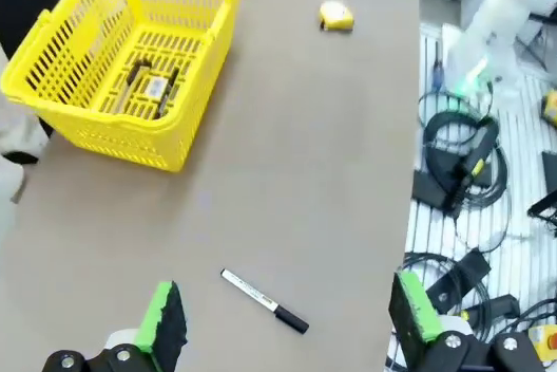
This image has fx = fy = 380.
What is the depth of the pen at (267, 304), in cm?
50.7
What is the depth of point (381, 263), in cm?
52.0
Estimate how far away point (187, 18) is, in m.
0.642
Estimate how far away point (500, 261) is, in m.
0.675
